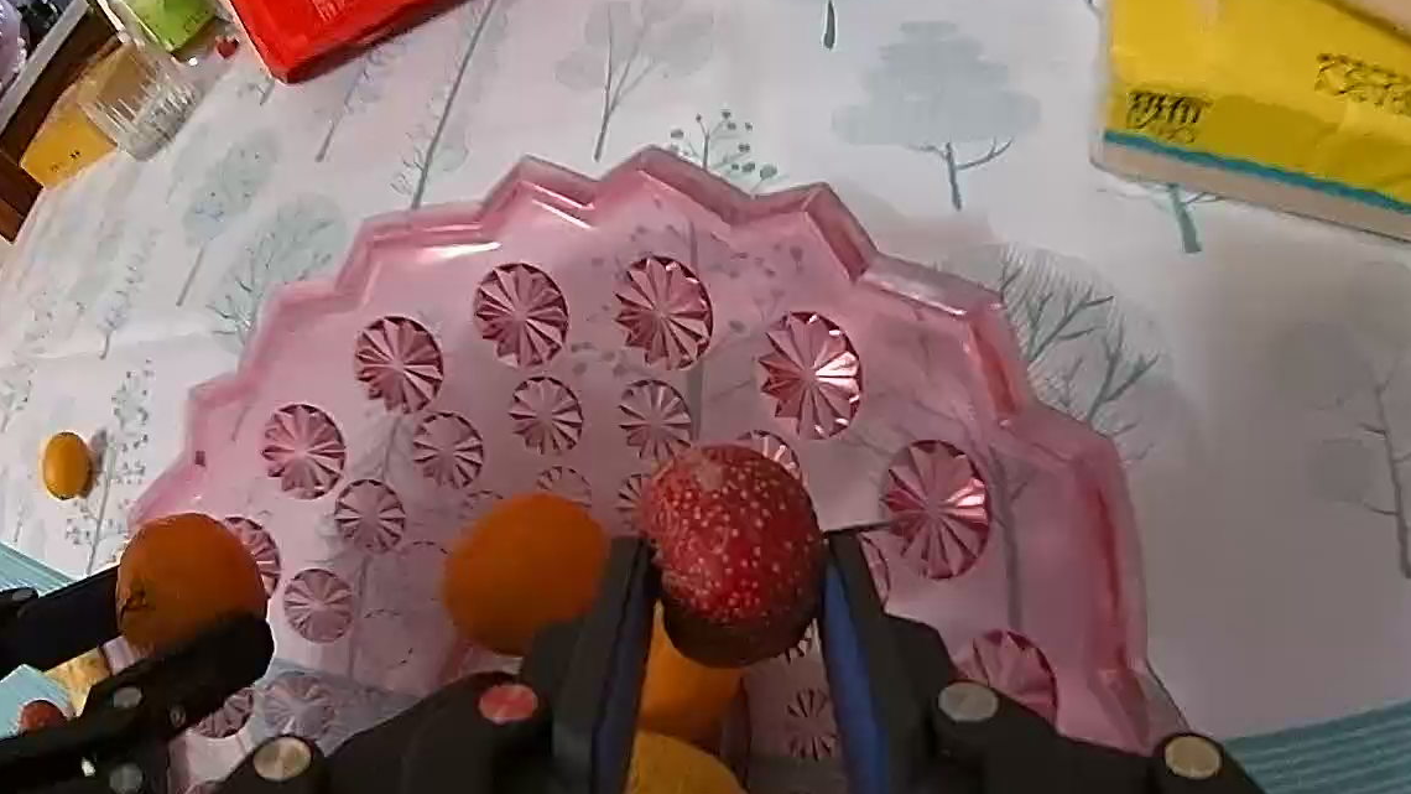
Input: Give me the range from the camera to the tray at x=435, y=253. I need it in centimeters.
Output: 20.1
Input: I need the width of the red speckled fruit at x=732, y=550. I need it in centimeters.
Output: 2.5
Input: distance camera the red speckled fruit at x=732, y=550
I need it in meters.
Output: 0.105
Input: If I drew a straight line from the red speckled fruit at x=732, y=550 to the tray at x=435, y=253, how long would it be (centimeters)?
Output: 14.0
